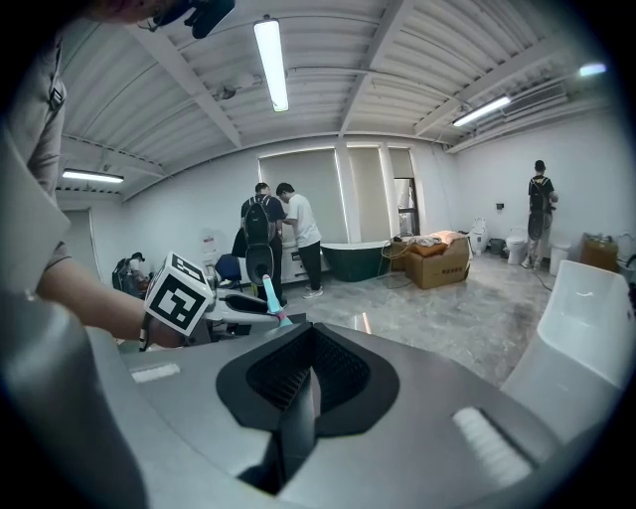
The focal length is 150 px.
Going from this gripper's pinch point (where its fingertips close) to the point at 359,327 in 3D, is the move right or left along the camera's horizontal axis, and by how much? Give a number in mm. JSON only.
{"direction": "right", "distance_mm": 404}

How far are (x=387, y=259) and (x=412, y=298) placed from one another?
82.3 cm

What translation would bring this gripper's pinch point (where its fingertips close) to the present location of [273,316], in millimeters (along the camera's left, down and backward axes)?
(63, 51, -116)

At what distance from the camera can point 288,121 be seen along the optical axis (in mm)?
2063

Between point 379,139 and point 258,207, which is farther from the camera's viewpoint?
point 379,139

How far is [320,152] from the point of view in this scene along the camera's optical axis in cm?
267.3

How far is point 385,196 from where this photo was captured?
2.939m

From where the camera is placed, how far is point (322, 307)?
1755 mm

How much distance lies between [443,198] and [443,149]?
132.0cm

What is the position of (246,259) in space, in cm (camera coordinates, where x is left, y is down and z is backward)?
(75.1, 9.6, -150.5)

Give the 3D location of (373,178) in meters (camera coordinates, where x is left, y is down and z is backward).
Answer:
(-1.160, -1.517, -2.856)

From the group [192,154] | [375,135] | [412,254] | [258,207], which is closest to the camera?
[258,207]

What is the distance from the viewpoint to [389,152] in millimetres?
2689

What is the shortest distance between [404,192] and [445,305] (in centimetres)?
276.6

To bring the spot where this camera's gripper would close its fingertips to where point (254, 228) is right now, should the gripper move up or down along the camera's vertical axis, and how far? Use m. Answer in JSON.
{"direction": "up", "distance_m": 0.291}

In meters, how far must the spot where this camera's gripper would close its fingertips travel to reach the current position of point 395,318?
1.595

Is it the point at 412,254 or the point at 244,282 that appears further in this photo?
the point at 244,282

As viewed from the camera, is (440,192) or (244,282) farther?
(440,192)

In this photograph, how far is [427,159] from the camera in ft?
9.025

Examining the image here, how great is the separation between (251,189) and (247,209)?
1.330 m

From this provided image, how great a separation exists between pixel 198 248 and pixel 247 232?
198.0cm

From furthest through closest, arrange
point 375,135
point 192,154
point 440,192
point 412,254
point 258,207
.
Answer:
1. point 440,192
2. point 375,135
3. point 192,154
4. point 412,254
5. point 258,207

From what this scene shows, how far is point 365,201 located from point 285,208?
1793 millimetres

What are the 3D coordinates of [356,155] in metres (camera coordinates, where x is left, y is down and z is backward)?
(-0.797, -1.972, -2.749)

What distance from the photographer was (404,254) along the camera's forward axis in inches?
80.48

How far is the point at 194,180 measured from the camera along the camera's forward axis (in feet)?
7.739

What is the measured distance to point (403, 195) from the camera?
3.133 m
